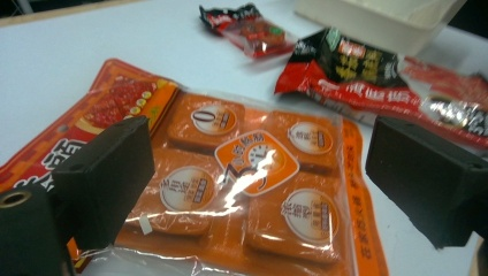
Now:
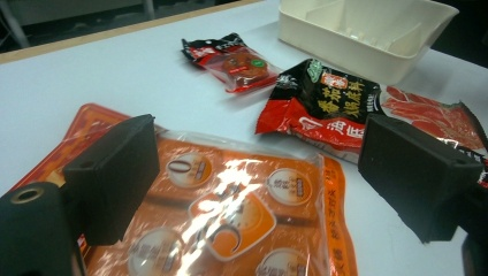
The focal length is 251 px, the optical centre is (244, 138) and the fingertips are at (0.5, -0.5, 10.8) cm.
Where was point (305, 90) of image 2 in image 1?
[324, 55]
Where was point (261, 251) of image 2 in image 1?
[286, 190]
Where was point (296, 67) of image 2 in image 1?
[314, 34]
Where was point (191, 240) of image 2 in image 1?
[219, 178]
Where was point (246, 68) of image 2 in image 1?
[265, 34]
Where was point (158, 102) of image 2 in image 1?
[178, 63]
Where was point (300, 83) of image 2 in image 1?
[319, 50]
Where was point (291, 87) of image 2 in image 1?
[310, 54]
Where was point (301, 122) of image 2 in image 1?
[320, 84]
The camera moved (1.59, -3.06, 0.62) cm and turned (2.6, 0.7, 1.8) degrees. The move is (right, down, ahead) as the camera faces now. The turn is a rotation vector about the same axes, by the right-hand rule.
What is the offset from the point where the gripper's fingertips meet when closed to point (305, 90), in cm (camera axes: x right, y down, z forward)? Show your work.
Same point in image 1: (324, 55)
Lens distortion: small
Without the rotation = (324, 55) rotated by (-2.6, -0.7, -1.8) degrees = (317, 65)
Disparity in y = 65 − 90 = -25 px
Pixels from centre = 65 − 138 = -73 px
Depth = (focal length × move down − pixels from centre × move ahead) / disparity = (251 × (-3.06) − (-73) × 0.62) / (-25) = (-768.06 − (-45.26)) / (-25) = -722.8 / (-25) = 28.9 cm
Right of the camera = (x − centre x) × depth / focal length = (305 − 244) × 28.9 / 251 = 7.0 cm
Down from the camera = (y − centre y) × depth / focal length = (90 − 138) × 28.9 / 251 = -5.5 cm
Offset = (right, down, depth) − fingertips = (7.0, -5.5, 28.9) − (0.5, -0.5, 10.8) = (6.5, -5.0, 18.1) cm
Between the fingers? no
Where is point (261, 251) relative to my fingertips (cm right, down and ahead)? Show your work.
Same point in image 1: (286, 190)
Lens distortion: small
Without the rotation = (286, 190) rotated by (-2.6, -0.7, -1.8) degrees = (285, 201)
Disparity in y = 201 − 251 = -50 px
Pixels from centre = 201 − 138 = 63 px
Depth = (focal length × move down − pixels from centre × move ahead) / disparity = (251 × (-3.06) − 63 × 0.62) / (-50) = (-768.06 − 39.06) / (-50) = -807.12 / (-50) = 16.1 cm
Right of the camera = (x − centre x) × depth / focal length = (261 − 244) × 16.1 / 251 = 1.1 cm
Down from the camera = (y − centre y) × depth / focal length = (251 − 138) × 16.1 / 251 = 7.2 cm
Offset = (right, down, depth) − fingertips = (1.1, 7.2, 16.1) − (0.5, -0.5, 10.8) = (0.6, 7.7, 5.3) cm
Between the fingers? no
